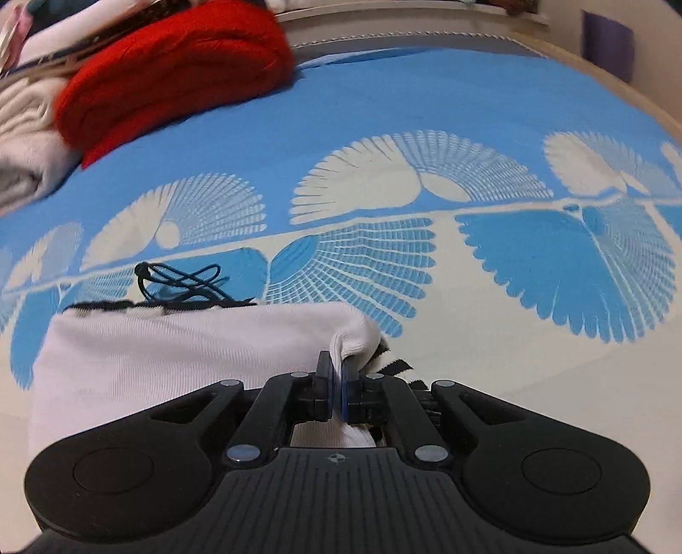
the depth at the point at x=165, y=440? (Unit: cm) Roughly 5.5 cm
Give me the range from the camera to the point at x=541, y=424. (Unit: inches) Roughly 2.3 in
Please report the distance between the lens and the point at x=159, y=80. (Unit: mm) Roughly 463 mm
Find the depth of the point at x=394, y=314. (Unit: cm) Roughly 22.0 cm
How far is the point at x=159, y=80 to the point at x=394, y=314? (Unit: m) Roughly 0.636 m
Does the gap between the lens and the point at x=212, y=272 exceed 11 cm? Yep
